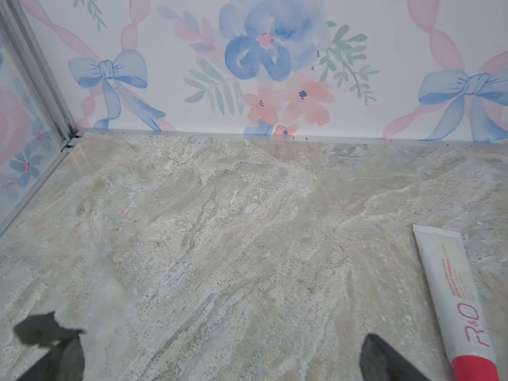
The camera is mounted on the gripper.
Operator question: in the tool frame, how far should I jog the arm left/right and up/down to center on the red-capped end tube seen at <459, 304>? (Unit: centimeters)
21.0 cm to the right, 12.2 cm down
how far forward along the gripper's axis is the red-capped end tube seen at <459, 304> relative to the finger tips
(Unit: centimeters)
12.0 cm
